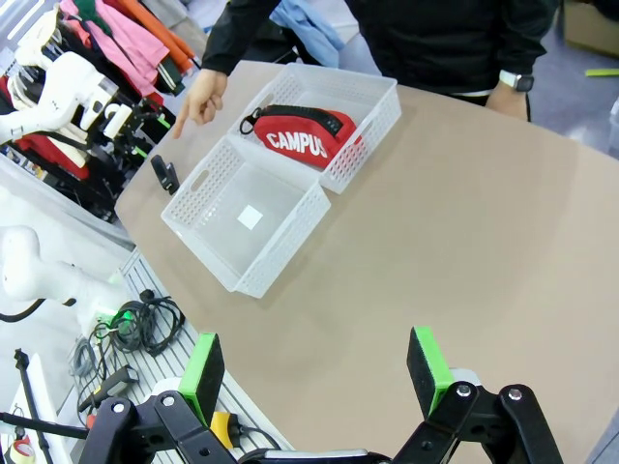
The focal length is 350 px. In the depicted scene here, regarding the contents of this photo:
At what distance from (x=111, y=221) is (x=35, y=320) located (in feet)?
4.426

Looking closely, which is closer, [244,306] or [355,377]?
[355,377]

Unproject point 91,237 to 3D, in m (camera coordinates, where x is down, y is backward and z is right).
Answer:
(-0.011, -1.849, -1.319)

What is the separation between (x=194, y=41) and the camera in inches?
88.90

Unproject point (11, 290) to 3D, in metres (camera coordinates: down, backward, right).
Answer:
(0.120, -0.604, -0.698)

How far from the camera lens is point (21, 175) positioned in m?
1.471

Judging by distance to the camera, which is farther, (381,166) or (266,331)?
(381,166)

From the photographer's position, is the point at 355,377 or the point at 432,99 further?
the point at 432,99

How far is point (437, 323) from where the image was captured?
1.353ft

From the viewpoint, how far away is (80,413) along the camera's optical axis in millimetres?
801

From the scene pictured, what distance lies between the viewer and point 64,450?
2.212ft

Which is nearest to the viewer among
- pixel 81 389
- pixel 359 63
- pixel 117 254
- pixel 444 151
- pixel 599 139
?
pixel 444 151

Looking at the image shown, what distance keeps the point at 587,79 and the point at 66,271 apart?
242.7 cm

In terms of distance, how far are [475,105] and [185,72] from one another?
1813mm

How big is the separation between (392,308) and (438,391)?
35.3 cm

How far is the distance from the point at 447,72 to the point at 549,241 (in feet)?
1.293

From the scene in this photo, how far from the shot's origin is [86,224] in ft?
6.379

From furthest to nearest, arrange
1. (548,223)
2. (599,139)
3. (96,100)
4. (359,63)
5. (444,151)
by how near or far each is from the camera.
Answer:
1. (359,63)
2. (599,139)
3. (96,100)
4. (444,151)
5. (548,223)

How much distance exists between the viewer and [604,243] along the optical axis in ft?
1.118

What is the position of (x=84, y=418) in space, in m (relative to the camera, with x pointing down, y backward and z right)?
(0.536, -0.803, -0.673)

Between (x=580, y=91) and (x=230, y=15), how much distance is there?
177.9 centimetres

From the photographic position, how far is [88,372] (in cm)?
90.6

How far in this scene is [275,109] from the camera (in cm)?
58.7
